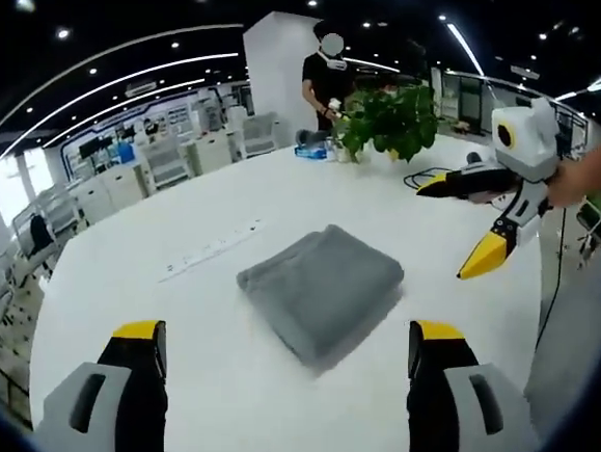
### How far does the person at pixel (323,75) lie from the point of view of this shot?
136.5 cm

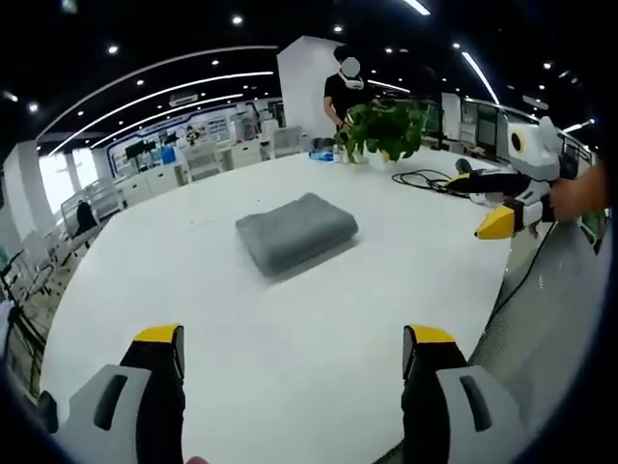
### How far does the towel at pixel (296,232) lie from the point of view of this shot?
33.7 cm

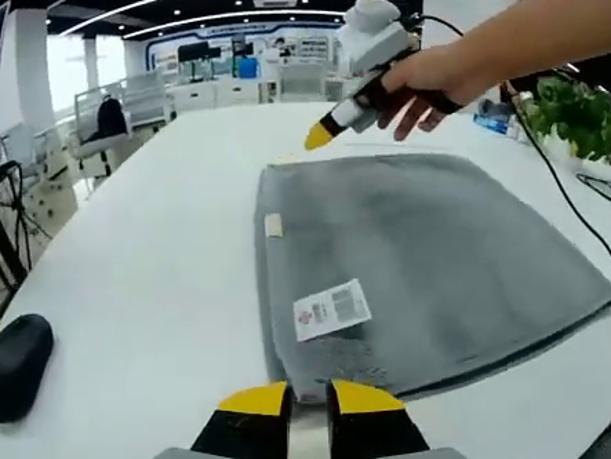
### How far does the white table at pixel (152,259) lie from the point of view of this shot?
24.8 cm

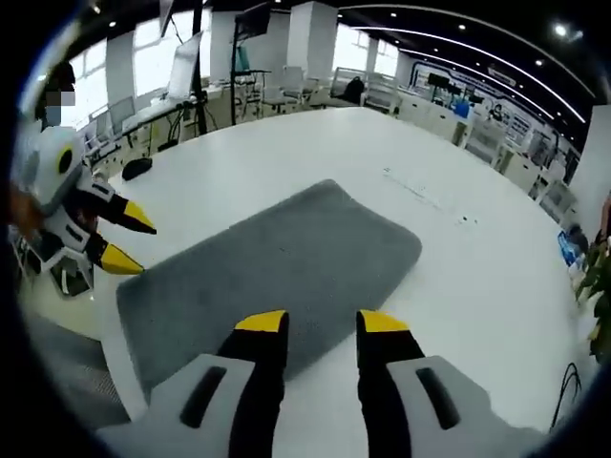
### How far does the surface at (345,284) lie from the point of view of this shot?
21.1 cm

